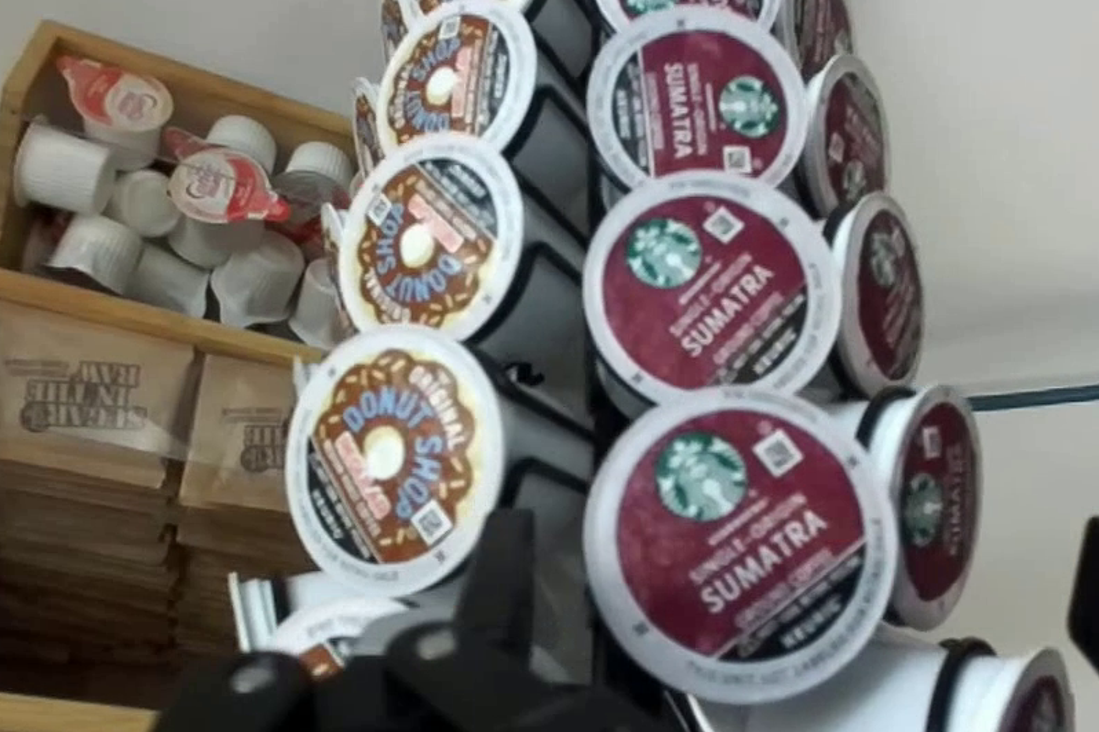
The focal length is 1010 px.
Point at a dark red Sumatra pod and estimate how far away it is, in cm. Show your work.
Position in the image: (745, 538)
Opposite edges: (738, 388), (738, 703)
Apparent span = 703 − 388 = 315 px
Real span ≈ 5.0 cm
Distance = focal length × real span ÷ apparent span = 1010 × 5.0 ÷ 315 = 16.0 cm
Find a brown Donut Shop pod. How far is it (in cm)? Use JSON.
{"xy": [394, 460], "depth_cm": 18.3}
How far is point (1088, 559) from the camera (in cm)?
15.8
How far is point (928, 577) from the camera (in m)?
0.18
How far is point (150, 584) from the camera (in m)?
0.38
